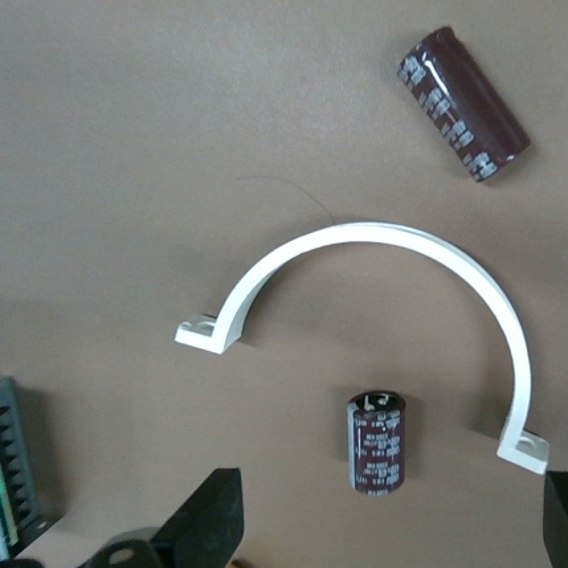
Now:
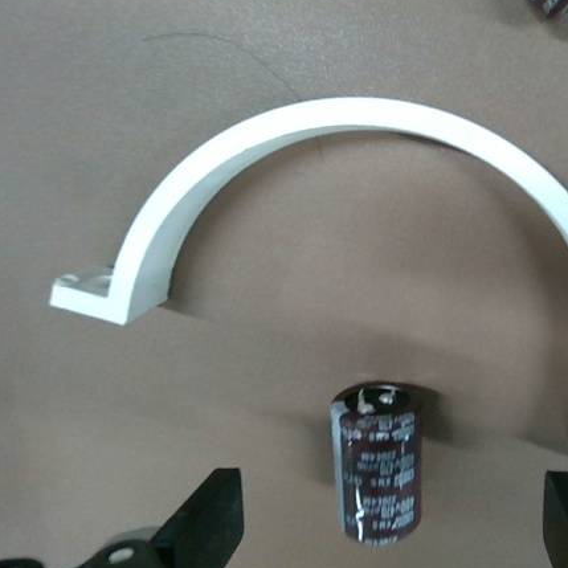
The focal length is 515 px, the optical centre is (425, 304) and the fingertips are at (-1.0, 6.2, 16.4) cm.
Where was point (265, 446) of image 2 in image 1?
[301, 433]
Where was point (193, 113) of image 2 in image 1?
[267, 223]
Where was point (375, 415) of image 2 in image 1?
[375, 411]
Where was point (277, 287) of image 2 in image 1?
[312, 330]
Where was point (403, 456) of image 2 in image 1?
[392, 437]
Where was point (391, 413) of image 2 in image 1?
[385, 410]
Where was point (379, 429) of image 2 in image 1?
[377, 420]
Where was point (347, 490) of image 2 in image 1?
[356, 458]
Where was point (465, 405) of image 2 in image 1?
[434, 407]
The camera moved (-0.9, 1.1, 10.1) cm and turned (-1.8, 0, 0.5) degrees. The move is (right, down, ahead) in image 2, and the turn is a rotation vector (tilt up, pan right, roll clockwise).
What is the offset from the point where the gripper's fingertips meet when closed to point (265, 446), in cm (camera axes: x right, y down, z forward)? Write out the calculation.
In image 1: (301, 433)
Lens distortion: small
Without the rotation = (301, 433) rotated by (1.8, 0, -0.5) degrees = (303, 417)
Shift in x = 303 - 265 = 38 px
Pixels from centre = 303 - 425 = -122 px
Depth = (focal length * move right - pixels from centre * move ahead) / shift = (515 * (-0.9) - (-122) * 10.1) / 38 = (-463.5 - (-1232.2)) / 38 = 768.7 / 38 = 20.2 cm
Right of the camera = (x - centre x) * depth / focal length = (265 - 425) * 20.2 / 515 = -6.3 cm
Down from the camera = (y - centre y) * depth / focal length = (446 - 304) * 20.2 / 515 = 5.6 cm
Offset = (right, down, depth) - fingertips = (-6.3, 5.6, 20.2) - (-1.0, 6.2, 16.4) = (-5.3, -0.6, 3.8) cm
If I closed now, would that point be between the fingertips? no
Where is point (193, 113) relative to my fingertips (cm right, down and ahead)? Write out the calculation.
In image 1: (267, 223)
Lens distortion: small
Without the rotation = (267, 223) rotated by (1.8, 0, -0.5) degrees = (265, 208)
Shift in y = 208 - 113 = 95 px
Pixels from centre = 208 - 304 = -96 px
Depth = (focal length * move down - pixels from centre * move ahead) / shift = (515 * 1.1 - (-96) * 10.1) / 95 = (566.5 - (-969.6)) / 95 = 1536.1 / 95 = 16.2 cm
Right of the camera = (x - centre x) * depth / focal length = (193 - 425) * 16.2 / 515 = -7.3 cm
Down from the camera = (y - centre y) * depth / focal length = (113 - 304) * 16.2 / 515 = -6.0 cm
Offset = (right, down, depth) - fingertips = (-7.3, -6.0, 16.2) - (-1.0, 6.2, 16.4) = (-6.3, -12.2, -0.2) cm
If I closed now, would that point be between the fingertips? no
